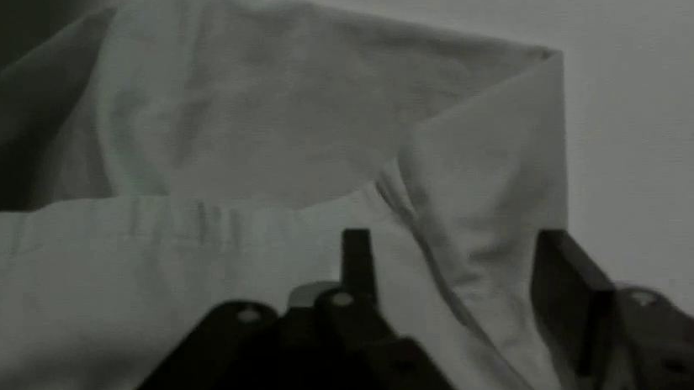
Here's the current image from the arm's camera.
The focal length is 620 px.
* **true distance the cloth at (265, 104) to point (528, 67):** 7.7cm
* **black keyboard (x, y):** no black keyboard visible
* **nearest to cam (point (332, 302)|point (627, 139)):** point (332, 302)
